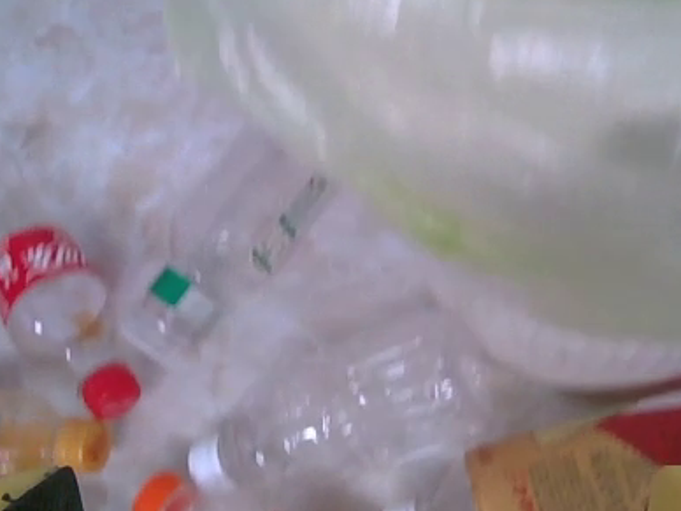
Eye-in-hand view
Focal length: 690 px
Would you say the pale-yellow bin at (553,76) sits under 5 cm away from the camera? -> No.
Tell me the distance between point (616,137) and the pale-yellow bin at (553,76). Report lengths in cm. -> Around 1.8 cm.
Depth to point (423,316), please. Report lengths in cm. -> Around 40.5 cm.
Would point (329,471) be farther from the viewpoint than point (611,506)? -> Yes.
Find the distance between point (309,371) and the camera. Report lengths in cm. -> Around 40.8 cm.
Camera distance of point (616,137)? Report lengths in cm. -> Around 11.9 cm.
